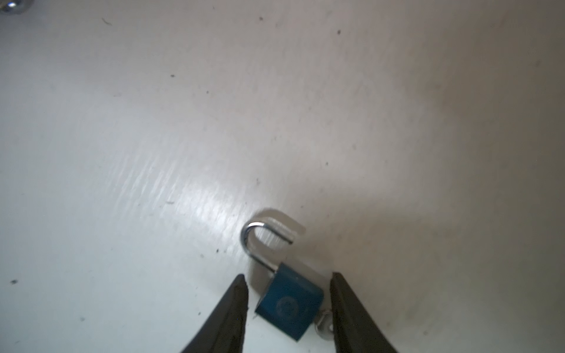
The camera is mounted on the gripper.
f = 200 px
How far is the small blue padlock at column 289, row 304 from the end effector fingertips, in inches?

Roughly 0.4 in.

